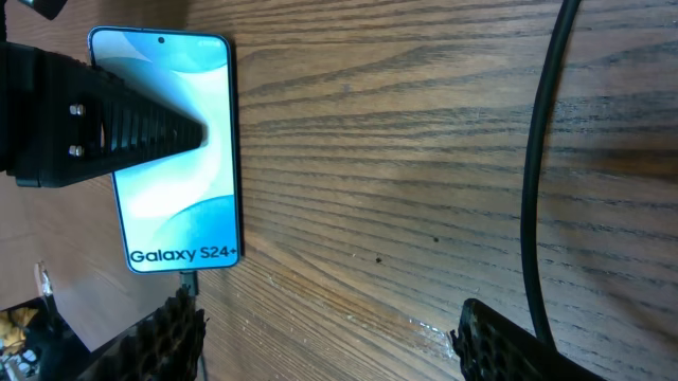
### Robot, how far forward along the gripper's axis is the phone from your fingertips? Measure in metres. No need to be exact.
0.13

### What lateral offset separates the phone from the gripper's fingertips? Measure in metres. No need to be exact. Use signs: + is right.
-0.10

